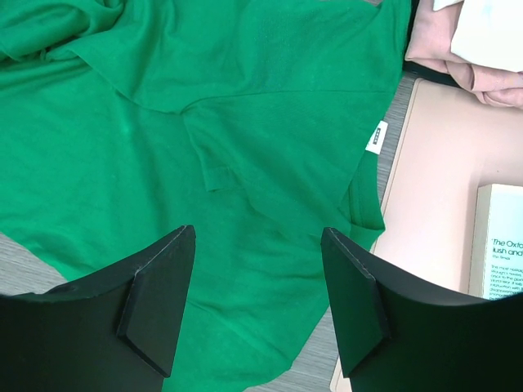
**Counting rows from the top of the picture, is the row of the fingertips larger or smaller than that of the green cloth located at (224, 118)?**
The row number is larger for the fingertips.

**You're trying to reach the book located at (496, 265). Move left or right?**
Right, that's it.

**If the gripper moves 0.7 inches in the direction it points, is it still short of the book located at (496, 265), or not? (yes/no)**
yes

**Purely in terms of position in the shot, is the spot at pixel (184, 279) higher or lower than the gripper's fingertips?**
The spot at pixel (184, 279) is lower in the shot.

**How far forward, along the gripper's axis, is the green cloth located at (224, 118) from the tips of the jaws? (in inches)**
6.2 inches ahead.

